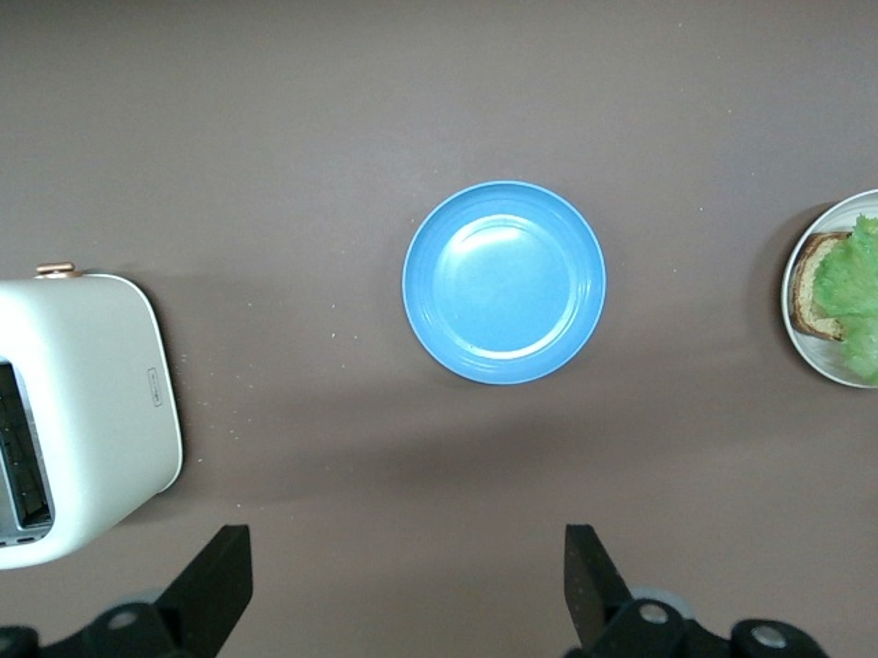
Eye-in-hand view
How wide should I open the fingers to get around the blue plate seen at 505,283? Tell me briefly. About 8 inches across.
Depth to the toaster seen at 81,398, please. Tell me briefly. The toaster seen at 81,398 sits about 16 inches away.
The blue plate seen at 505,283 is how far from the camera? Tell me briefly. Roughly 21 inches.
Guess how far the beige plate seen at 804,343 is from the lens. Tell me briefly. About 21 inches from the camera.
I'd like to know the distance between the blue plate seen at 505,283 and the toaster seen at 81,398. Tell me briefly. Just about 15 inches.
